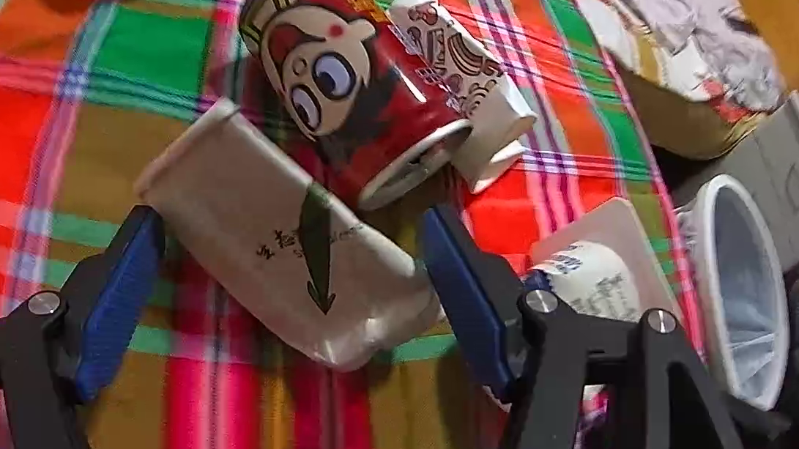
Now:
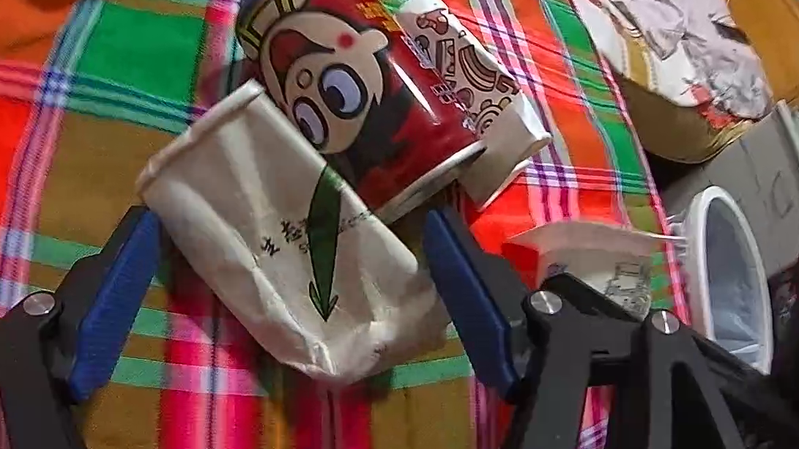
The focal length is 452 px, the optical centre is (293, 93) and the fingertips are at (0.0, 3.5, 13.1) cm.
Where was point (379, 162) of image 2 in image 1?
[367, 140]
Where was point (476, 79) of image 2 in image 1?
[464, 65]
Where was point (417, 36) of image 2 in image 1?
[408, 27]
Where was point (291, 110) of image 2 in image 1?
[288, 96]
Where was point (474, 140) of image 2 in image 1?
[459, 118]
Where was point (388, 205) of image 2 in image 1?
[378, 180]
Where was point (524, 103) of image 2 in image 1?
[509, 85]
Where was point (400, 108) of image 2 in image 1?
[386, 90]
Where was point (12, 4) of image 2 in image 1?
[32, 10]
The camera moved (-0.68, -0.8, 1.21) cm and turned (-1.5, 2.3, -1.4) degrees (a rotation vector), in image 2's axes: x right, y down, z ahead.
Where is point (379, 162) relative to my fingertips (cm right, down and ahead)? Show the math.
Same point in image 1: (367, 140)
Lens distortion: small
Without the rotation = (367, 140) rotated by (1.5, -2.3, 1.4) degrees = (347, 129)
Disparity in y = 129 − 162 = -33 px
Pixels from centre = 129 − 93 = 36 px
Depth = (focal length × move down − pixels from centre × move ahead) / disparity = (452 × (-0.8) − 36 × 1.21) / (-33) = (-361.6 − 43.56) / (-33) = -405.16 / (-33) = 12.3 cm
Right of the camera = (x − centre x) × depth / focal length = (379 − 293) × 12.3 / 452 = 2.3 cm
Down from the camera = (y − centre y) × depth / focal length = (162 − 93) × 12.3 / 452 = 1.9 cm
Offset = (right, down, depth) − fingertips = (2.3, 1.9, 12.3) − (0.0, 3.5, 13.1) = (2.3, -1.6, -0.8) cm
Would closing now pinch that exact spot? maybe
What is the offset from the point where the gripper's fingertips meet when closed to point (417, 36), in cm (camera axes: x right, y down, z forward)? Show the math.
Same point in image 1: (408, 27)
Lens distortion: small
Without the rotation = (408, 27) rotated by (1.5, -2.3, 1.4) degrees = (391, 18)
Disparity in x = 391 − 417 = -26 px
Pixels from centre = 391 − 293 = 98 px
Depth = (focal length × move right − pixels from centre × move ahead) / disparity = (452 × (-0.68) − 98 × 1.21) / (-26) = (-307.36 − 118.58) / (-26) = -425.94 / (-26) = 16.4 cm
Right of the camera = (x − centre x) × depth / focal length = (417 − 293) × 16.4 / 452 = 4.5 cm
Down from the camera = (y − centre y) × depth / focal length = (36 − 93) × 16.4 / 452 = -2.1 cm
Offset = (right, down, depth) − fingertips = (4.5, -2.1, 16.4) − (0.0, 3.5, 13.1) = (4.5, -5.6, 3.3) cm
Would closing now pinch that exact spot? no
